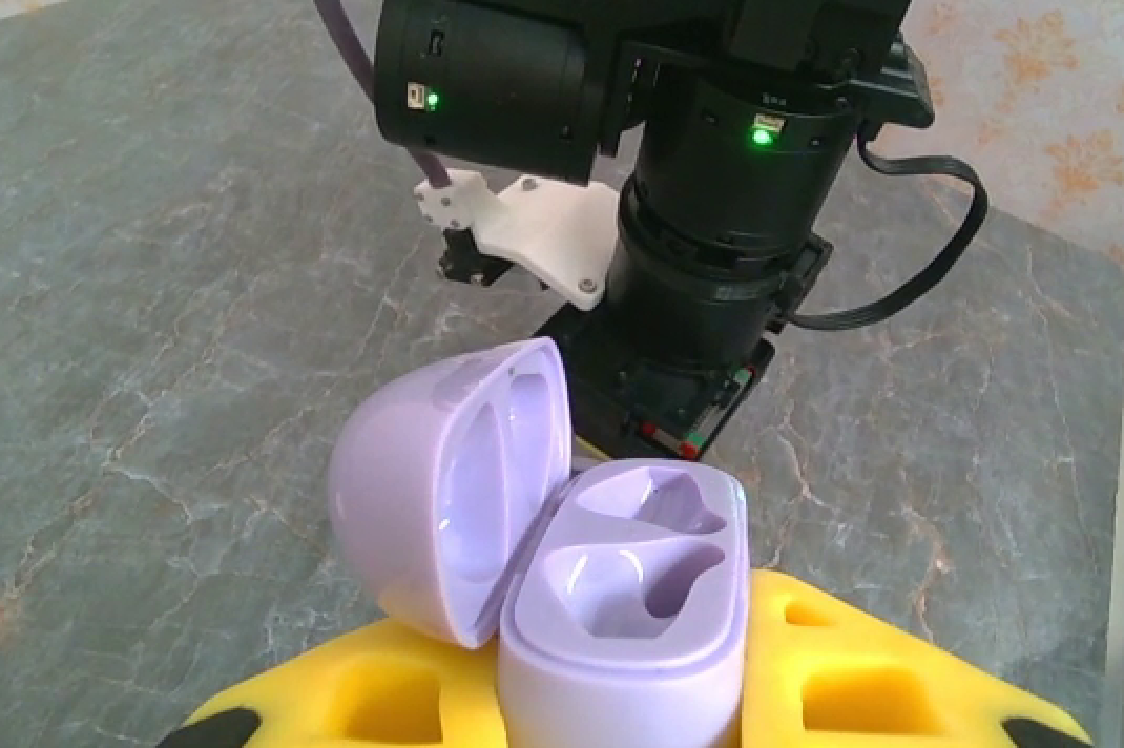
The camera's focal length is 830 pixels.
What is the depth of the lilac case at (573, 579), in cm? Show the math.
Real span ~ 3.2 cm
Edges: (364, 579), (746, 579)
Span in the image = 746 - 364 = 382 px
Depth = focal length * real span / span in the image = 830 * 3.2 / 382 = 7.0 cm
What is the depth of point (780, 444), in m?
0.397
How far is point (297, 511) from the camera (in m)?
0.320
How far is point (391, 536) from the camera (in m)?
0.064
